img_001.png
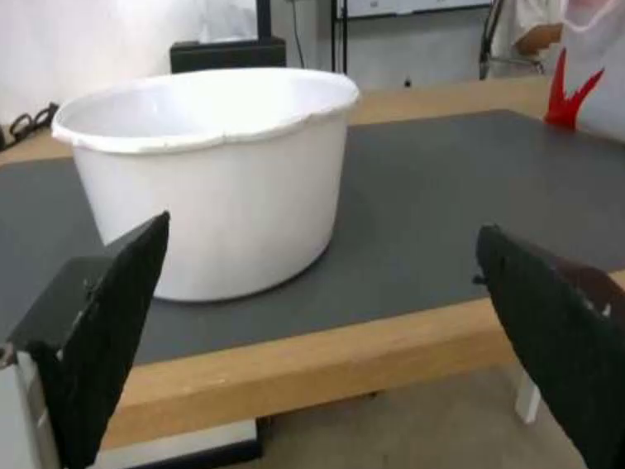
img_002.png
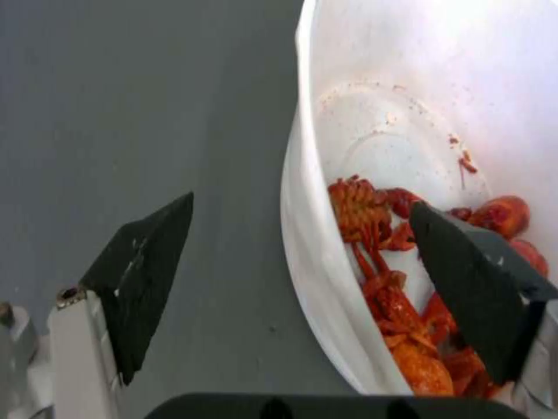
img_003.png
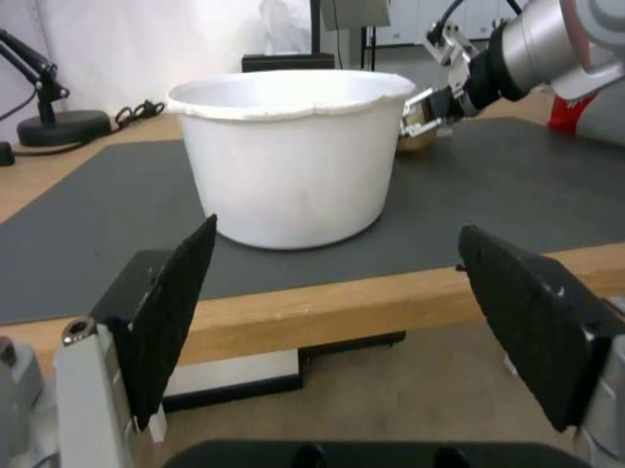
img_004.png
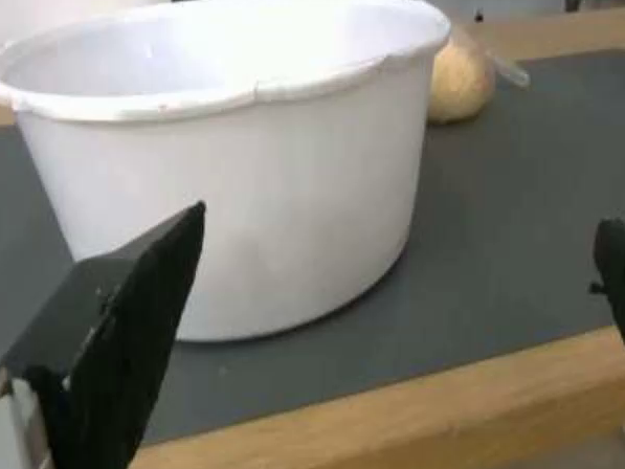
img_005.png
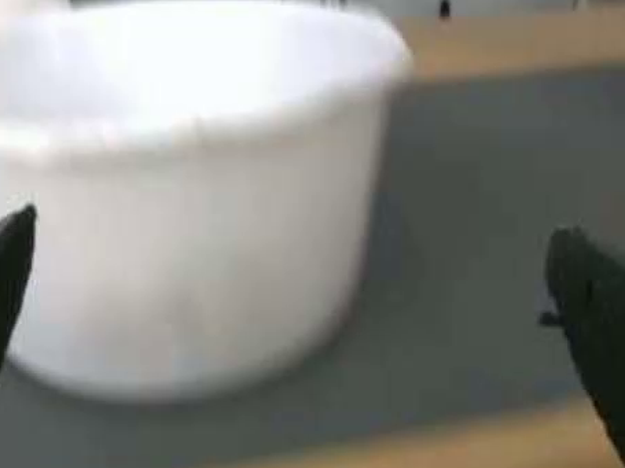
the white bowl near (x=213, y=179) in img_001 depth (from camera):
236 mm.
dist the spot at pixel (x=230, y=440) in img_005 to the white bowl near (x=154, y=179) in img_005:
87 mm.
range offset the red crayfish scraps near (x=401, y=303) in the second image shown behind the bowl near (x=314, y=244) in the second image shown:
73 mm.
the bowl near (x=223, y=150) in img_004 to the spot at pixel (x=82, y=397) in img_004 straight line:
121 mm.
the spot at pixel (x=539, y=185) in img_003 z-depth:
382 mm.
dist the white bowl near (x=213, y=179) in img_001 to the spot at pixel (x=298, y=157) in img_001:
57 mm.
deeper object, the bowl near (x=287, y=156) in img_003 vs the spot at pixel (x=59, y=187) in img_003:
The spot at pixel (x=59, y=187) in img_003.
